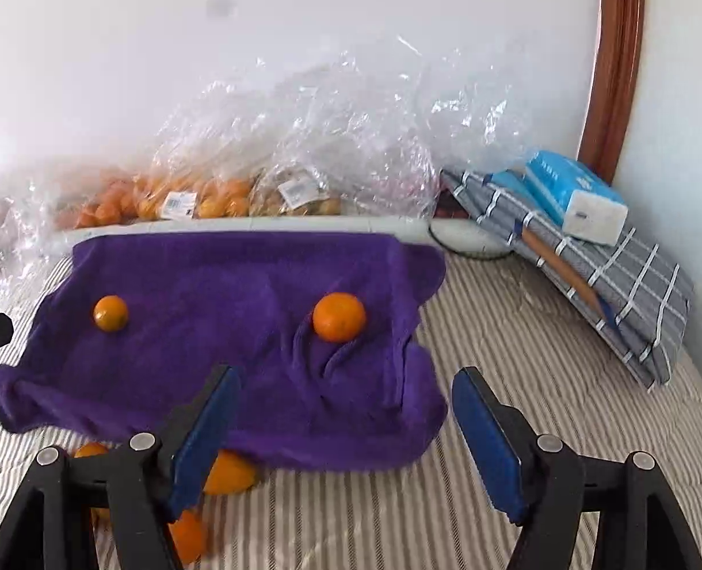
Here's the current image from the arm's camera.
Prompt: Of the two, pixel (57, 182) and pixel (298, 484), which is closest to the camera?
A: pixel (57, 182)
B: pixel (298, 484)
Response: B

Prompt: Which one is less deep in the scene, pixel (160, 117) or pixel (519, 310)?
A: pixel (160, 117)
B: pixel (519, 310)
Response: B

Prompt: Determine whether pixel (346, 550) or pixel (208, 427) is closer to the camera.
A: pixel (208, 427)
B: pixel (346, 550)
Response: A

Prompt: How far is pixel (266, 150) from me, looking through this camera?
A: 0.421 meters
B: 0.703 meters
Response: A

